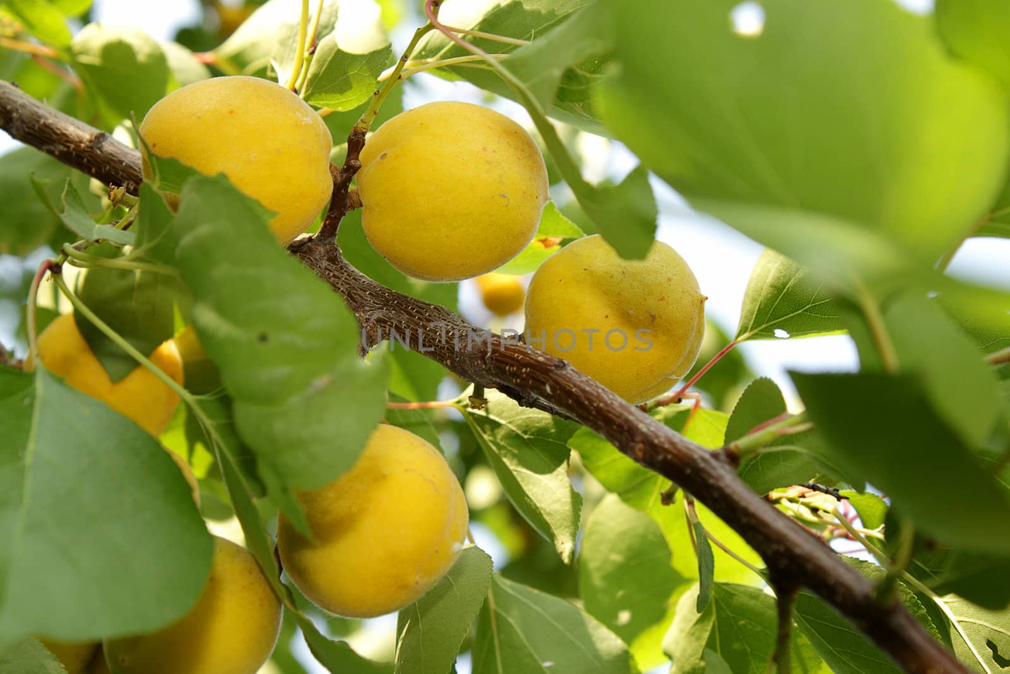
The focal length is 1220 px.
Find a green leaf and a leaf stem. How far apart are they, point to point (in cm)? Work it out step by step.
Green leaf: at (276, 340), depth ≈ 24.6 cm
Leaf stem: at (877, 328), depth ≈ 23.1 cm
Difference across the image ≈ 11.7 cm
Depth difference = 24.6 − 23.1 = 1.5 cm
Distance = √(difference across the image² + depth difference²) = √(11.7² + 1.5²) = 11.8 cm
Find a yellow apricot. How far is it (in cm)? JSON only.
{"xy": [378, 529], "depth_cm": 29.8}
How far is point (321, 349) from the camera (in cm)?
24.6
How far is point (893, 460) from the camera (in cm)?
22.2
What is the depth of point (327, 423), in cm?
24.4
